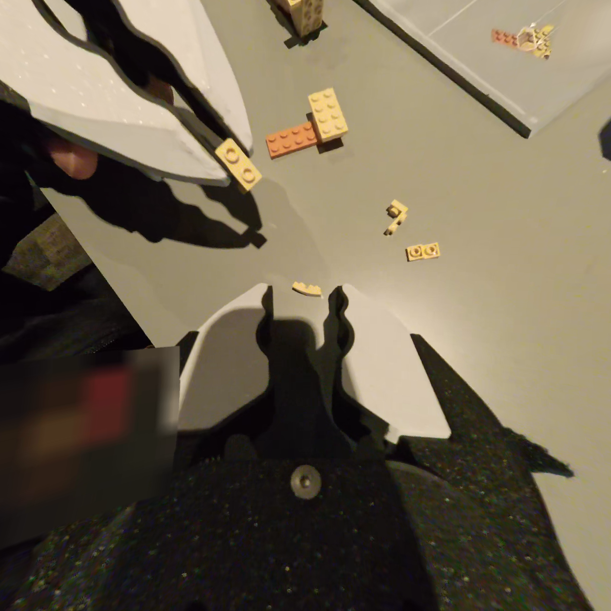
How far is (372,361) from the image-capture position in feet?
0.27

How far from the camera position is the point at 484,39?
0.16 m

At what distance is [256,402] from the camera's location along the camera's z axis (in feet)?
0.23

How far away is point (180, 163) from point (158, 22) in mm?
39

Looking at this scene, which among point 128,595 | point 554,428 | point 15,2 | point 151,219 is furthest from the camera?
point 151,219

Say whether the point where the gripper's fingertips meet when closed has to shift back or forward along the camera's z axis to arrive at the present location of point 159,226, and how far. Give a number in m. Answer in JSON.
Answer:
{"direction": "forward", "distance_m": 0.023}

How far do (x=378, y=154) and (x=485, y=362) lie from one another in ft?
0.45

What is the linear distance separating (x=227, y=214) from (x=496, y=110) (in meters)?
0.18

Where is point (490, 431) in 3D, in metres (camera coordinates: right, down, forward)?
(0.046, 0.031, 0.063)

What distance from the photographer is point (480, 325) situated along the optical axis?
137 mm

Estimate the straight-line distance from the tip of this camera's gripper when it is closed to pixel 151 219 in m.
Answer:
0.11

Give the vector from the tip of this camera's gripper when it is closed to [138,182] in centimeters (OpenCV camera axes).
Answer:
(-11.3, -7.4, 3.0)

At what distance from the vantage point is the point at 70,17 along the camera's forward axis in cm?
9.8

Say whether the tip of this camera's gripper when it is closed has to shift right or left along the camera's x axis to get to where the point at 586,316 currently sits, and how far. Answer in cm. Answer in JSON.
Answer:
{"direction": "right", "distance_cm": 14.5}

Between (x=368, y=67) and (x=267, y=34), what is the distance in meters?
0.08

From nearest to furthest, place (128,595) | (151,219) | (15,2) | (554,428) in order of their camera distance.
(128,595) < (15,2) < (554,428) < (151,219)

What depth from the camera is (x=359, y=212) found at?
15.5 centimetres

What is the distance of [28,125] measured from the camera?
0.276 ft

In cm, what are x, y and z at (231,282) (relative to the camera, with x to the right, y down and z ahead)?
(-4.5, -1.4, 15.5)

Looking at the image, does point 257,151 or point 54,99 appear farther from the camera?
point 257,151

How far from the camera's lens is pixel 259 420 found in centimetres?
7.2

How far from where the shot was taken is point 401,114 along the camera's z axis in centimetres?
16.4

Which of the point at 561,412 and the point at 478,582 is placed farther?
the point at 561,412

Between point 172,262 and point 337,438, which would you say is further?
point 172,262

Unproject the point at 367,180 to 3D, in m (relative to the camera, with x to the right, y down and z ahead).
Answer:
(0.038, -0.077, 0.158)

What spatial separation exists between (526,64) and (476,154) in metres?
0.07

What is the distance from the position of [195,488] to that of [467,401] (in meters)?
0.07
